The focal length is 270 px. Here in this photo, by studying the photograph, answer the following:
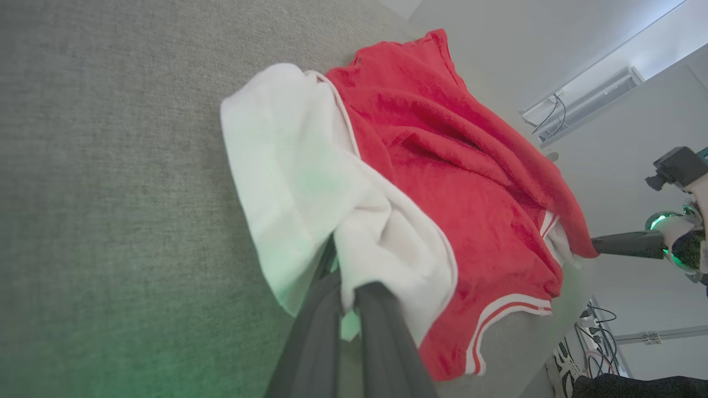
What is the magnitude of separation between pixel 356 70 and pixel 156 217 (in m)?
0.161

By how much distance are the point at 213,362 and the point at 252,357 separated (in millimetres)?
14

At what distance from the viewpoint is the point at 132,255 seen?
0.298ft

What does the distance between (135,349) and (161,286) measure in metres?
0.020

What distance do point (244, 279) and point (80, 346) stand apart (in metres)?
0.051

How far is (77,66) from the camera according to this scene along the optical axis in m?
0.103

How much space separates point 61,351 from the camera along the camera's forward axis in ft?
0.242

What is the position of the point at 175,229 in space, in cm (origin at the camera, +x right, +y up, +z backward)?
(-6.6, -1.4, -10.0)

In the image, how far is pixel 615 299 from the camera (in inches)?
40.33

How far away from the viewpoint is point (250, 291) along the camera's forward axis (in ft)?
0.354

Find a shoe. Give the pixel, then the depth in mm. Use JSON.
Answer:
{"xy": [561, 365], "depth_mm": 814}

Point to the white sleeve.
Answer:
(310, 182)

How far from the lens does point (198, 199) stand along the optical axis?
10.8cm

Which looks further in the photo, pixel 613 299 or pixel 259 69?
pixel 613 299

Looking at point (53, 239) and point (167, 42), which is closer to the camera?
point (53, 239)

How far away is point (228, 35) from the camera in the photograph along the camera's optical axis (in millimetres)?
151

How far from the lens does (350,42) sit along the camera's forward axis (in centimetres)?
22.8

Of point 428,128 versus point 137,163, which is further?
point 428,128

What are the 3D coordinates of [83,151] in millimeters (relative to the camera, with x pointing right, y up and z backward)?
(-96, 15, -93)
